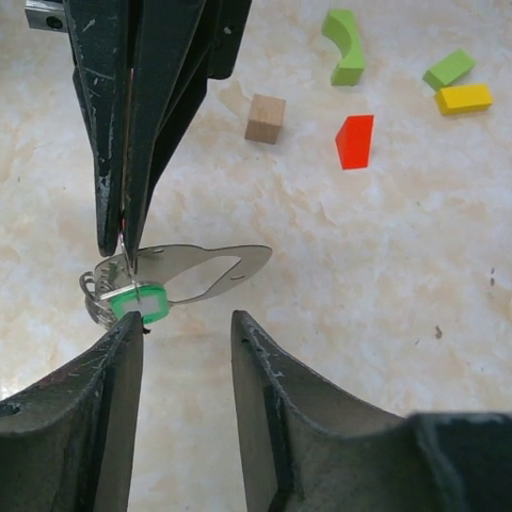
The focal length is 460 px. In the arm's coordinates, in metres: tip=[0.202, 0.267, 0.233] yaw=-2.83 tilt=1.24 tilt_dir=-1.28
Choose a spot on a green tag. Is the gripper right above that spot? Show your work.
Green tag: pixel (154, 308)
Spot straight below the gripper: (165, 390)
Error right in the image ~ -0.011 m
Error up in the image ~ 0.011 m
Image right, in the arm's axes = (cos(yaw), sin(yaw)) = (cos(-2.83), sin(-2.83)) = (-0.952, -0.307)
Image up, in the arm's axes = (-sin(yaw), cos(yaw)) = (0.307, -0.952)
Move = error right * image right + error up * image up = -0.011 * (-0.952, -0.307) + 0.011 * (0.307, -0.952) = (0.014, -0.007) m
New position = tip + move = (0.202, 0.267) + (0.014, -0.007) = (0.216, 0.260) m
Length of the move = sqrt(0.014**2 + (-0.007)**2) = 0.016 m
Lined up (within 0.02 m)? 0.016 < 0.02, so yes
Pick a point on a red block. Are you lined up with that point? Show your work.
Red block: pixel (354, 136)
Spot straight below the gripper: (165, 390)
Error right in the image ~ 0.163 m
Error up in the image ~ 0.223 m
Image right, in the arm's axes = (cos(yaw), sin(yaw)) = (cos(-2.83), sin(-2.83)) = (-0.952, -0.307)
Image up, in the arm's axes = (-sin(yaw), cos(yaw)) = (0.307, -0.952)
Move = error right * image right + error up * image up = 0.163 * (-0.952, -0.307) + 0.223 * (0.307, -0.952) = (-0.087, -0.262) m
New position = tip + move = (0.202, 0.267) + (-0.087, -0.262) = (0.115, 0.005) m
Length of the move = sqrt((-0.087)**2 + (-0.262)**2) = 0.276 m
Lined up (within 0.02 m)? 0.276 >= 0.02, so no
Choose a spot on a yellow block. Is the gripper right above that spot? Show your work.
Yellow block: pixel (464, 98)
Spot straight below the gripper: (165, 390)
Error right in the image ~ 0.287 m
Error up in the image ~ 0.282 m
Image right, in the arm's axes = (cos(yaw), sin(yaw)) = (cos(-2.83), sin(-2.83)) = (-0.952, -0.307)
Image up, in the arm's axes = (-sin(yaw), cos(yaw)) = (0.307, -0.952)
Move = error right * image right + error up * image up = 0.287 * (-0.952, -0.307) + 0.282 * (0.307, -0.952) = (-0.187, -0.357) m
New position = tip + move = (0.202, 0.267) + (-0.187, -0.357) = (0.015, -0.090) m
Length of the move = sqrt((-0.187)**2 + (-0.357)**2) = 0.403 m
Lined up (within 0.02 m)? 0.403 >= 0.02, so no
